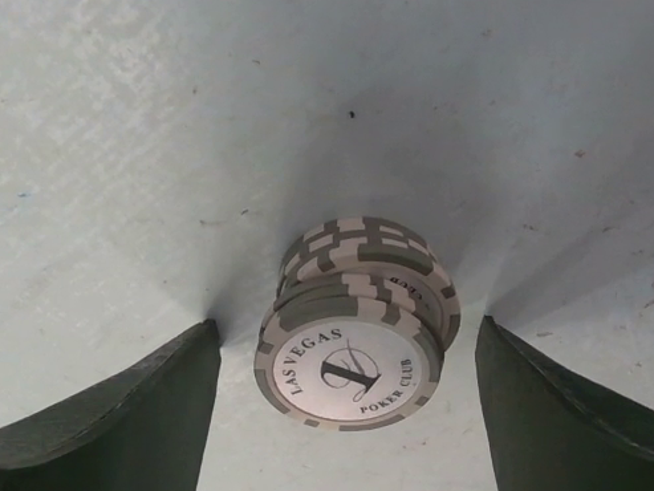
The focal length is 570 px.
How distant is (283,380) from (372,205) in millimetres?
43

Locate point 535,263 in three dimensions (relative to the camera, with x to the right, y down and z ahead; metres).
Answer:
(0.050, 0.004, 0.136)

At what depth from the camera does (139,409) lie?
91 mm

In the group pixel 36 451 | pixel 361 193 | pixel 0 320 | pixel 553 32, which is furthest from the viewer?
pixel 0 320

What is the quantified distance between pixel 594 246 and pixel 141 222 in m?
0.105

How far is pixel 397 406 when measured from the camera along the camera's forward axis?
12.6cm

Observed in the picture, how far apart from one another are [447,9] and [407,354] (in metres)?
0.066

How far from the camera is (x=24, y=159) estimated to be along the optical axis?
0.124 m

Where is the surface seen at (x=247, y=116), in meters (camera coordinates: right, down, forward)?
(-0.016, -0.026, 0.116)

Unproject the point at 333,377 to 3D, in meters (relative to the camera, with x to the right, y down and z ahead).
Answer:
(0.002, 0.028, 0.121)

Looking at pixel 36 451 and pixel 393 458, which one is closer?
pixel 36 451

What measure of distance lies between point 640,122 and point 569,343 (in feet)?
0.208

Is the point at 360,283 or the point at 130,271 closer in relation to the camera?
the point at 360,283

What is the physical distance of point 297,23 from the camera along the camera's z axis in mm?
105

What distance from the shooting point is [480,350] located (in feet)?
0.455

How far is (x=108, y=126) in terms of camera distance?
4.68 inches

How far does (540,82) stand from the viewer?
0.110 meters

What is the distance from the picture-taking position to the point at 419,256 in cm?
11.9

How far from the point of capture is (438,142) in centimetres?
11.8

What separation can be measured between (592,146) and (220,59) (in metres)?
0.077

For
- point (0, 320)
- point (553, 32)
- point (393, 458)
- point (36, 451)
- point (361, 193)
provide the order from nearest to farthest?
point (36, 451), point (553, 32), point (361, 193), point (0, 320), point (393, 458)

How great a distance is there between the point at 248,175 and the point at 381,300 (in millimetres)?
40
